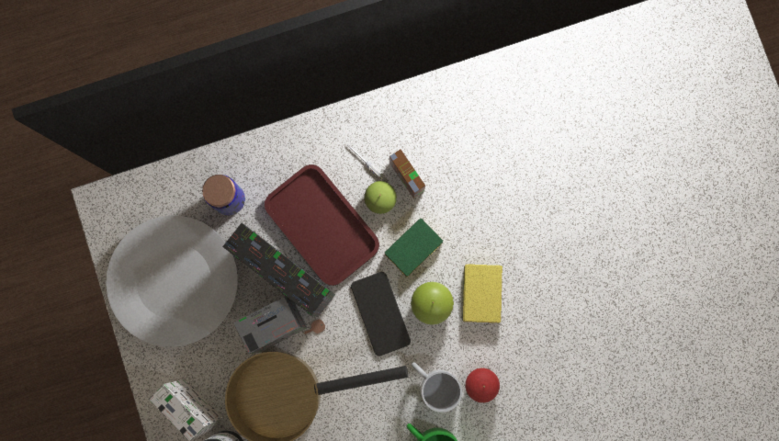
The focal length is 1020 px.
measured depth of the screwdriver located at (371, 166) = 1.98 m
range to the box located at (186, 409) = 1.75 m
the phone located at (380, 313) distance from lens = 1.95 m
the tray located at (321, 224) depth (from camera) = 1.98 m
depth reading for pixel (589, 233) = 1.98 m
